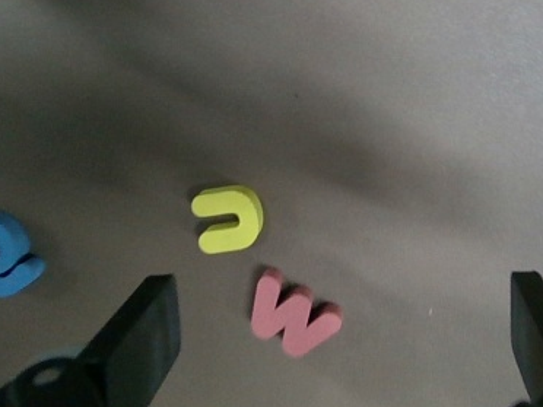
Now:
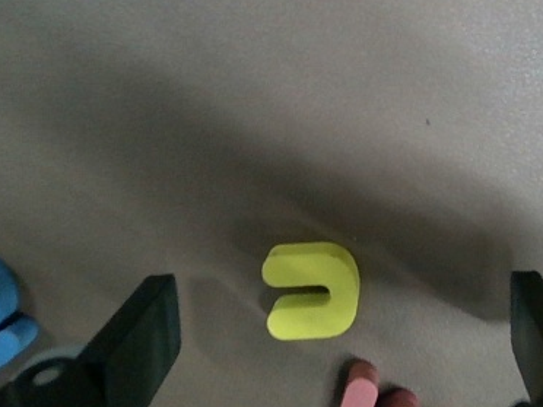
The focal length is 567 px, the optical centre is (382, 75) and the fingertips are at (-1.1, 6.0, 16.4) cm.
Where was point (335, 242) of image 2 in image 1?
[244, 183]
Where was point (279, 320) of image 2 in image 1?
[206, 240]
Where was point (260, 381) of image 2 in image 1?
[194, 283]
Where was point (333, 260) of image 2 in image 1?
[242, 196]
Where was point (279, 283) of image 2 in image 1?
[203, 214]
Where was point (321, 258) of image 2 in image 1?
[234, 196]
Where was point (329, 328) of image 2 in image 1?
[241, 243]
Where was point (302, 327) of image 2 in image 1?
[222, 243]
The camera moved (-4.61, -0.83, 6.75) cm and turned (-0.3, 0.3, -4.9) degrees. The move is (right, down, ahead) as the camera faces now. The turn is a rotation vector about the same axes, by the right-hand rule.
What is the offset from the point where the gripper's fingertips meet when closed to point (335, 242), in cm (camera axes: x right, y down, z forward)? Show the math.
Match in image 1: (244, 183)
Lens distortion: small
Without the rotation = (244, 183) rotated by (0.3, -0.3, 4.9) degrees = (232, 168)
Parallax in x = 232 - 335 = -103 px
Pixels from centre = 232 - 382 = -150 px
Depth = (focal length · move right - pixels from centre · move ahead) / parallax = (567 · (-4.61) - (-150) · 6.75) / (-103) = (-2613.87 - (-1012.5)) / (-103) = -1601.37 / (-103) = 15.5 cm
Right of the camera = (x - centre x) · depth / focal length = (335 - 382) · 15.5 / 567 = -1.3 cm
Down from the camera = (y - centre y) · depth / focal length = (242 - 75) · 15.5 / 567 = 4.6 cm
From the fingertips = (right, down, depth) - fingertips = (-1.3, 4.6, 15.5) - (-1.1, 6.0, 16.4) = (-0.2, -1.4, -0.9) cm
Between the fingers? maybe
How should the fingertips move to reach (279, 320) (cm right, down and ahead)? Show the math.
Match in image 1: (206, 240)
Lens distortion: small
Without the rotation = (206, 240) rotated by (0.3, -0.3, 4.9) degrees = (190, 221)
Parallax in y = 221 - 320 = -99 px
Pixels from centre = 221 - 75 = 146 px
Depth = (focal length · move down - pixels from centre · move ahead) / parallax = (567 · (-0.83) - 146 · 6.75) / (-99) = (-470.61 - 985.5) / (-99) = -1456.11 / (-99) = 14.7 cm
Right of the camera = (x - centre x) · depth / focal length = (279 - 382) · 14.7 / 567 = -2.7 cm
Down from the camera = (y - centre y) · depth / focal length = (320 - 75) · 14.7 / 567 = 6.4 cm
From the fingertips = (right, down, depth) - fingertips = (-2.7, 6.4, 14.7) - (-1.1, 6.0, 16.4) = (-1.6, 0.4, -1.7) cm
Between the fingers? yes
